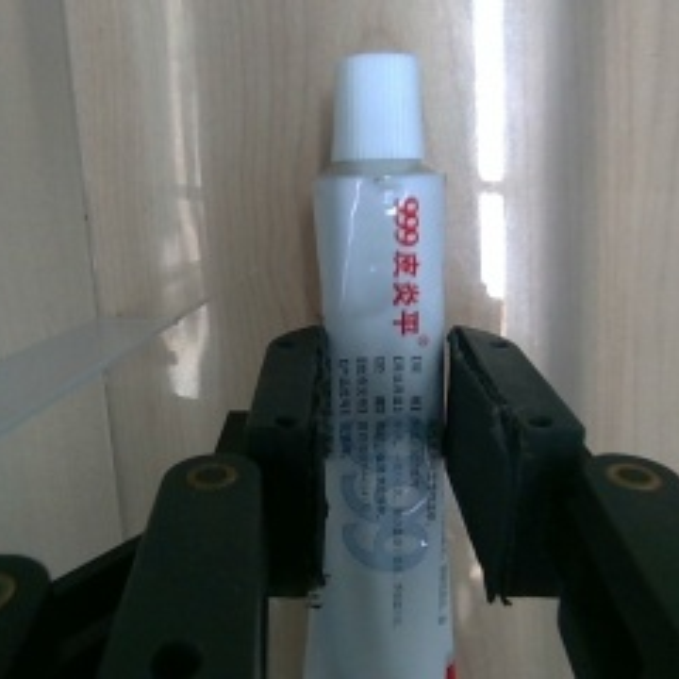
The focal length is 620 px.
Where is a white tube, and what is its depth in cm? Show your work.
Pixel: (380, 635)
Edge pixels: (329, 366), (442, 366)
Size in pixels = 442 - 329 = 113 px
Real size: about 1.7 cm
Distance = focal length * real size / size in pixels = 620 * 1.7 / 113 = 9.3 cm
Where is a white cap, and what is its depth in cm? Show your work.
Pixel: (374, 117)
Edge pixels: (377, 55), (377, 157)
Size in pixels = 157 - 55 = 102 px
Real size: about 1.4 cm
Distance = focal length * real size / size in pixels = 620 * 1.4 / 102 = 8.5 cm
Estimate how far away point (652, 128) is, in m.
0.11
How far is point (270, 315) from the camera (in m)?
0.12
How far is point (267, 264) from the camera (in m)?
0.12
